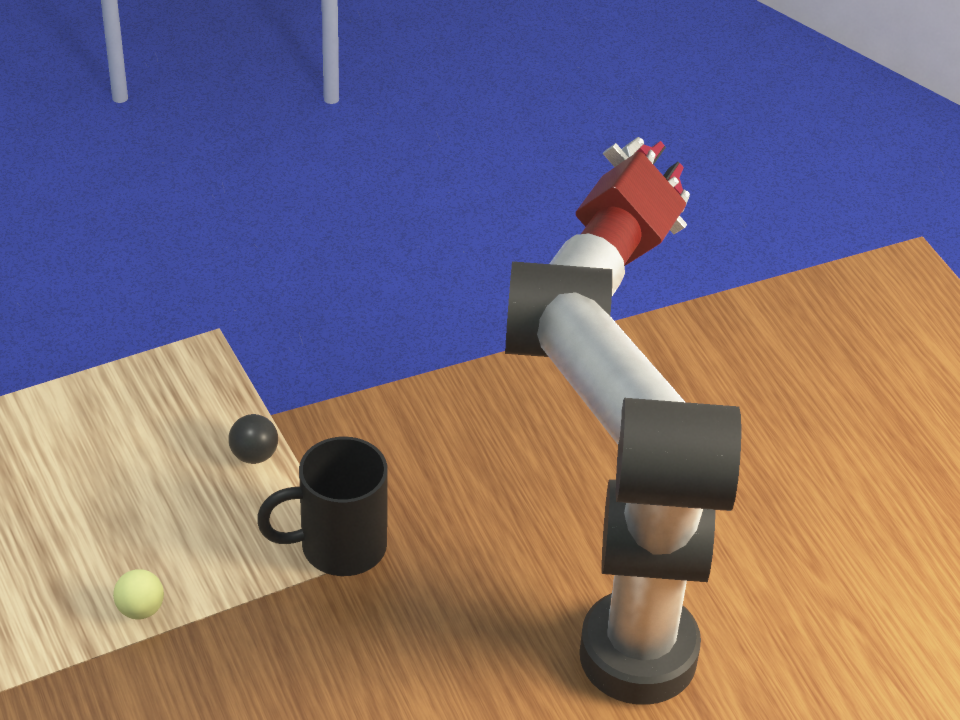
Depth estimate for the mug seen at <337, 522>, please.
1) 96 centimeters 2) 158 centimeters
2)
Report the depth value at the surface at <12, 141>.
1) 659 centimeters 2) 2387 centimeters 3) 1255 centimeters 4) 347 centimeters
4)
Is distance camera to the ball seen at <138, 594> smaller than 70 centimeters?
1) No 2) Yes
1)
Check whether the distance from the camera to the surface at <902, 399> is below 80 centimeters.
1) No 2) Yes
1)
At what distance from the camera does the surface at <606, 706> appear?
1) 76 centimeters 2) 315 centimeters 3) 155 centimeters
3)
